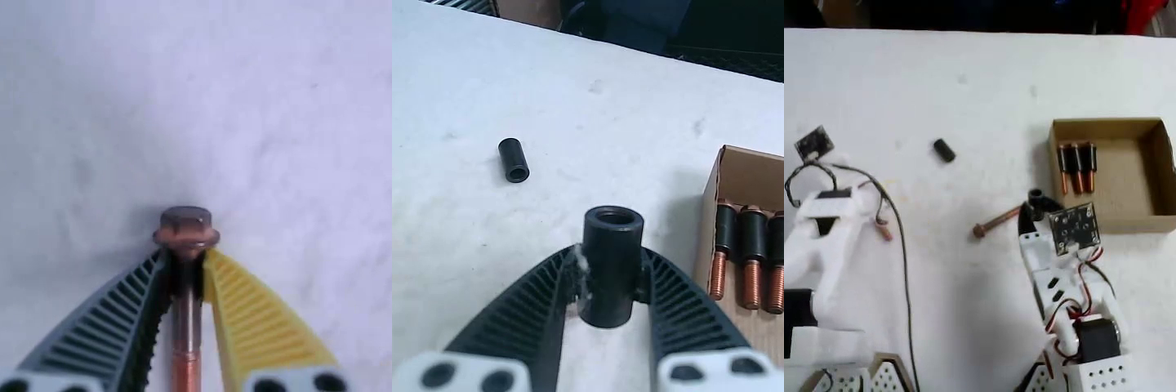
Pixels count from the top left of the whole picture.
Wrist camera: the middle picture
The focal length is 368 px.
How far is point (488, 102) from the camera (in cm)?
34.1
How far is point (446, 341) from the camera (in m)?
0.200
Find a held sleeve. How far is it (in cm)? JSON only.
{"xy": [613, 232], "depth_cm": 12.0}
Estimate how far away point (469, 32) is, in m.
0.421
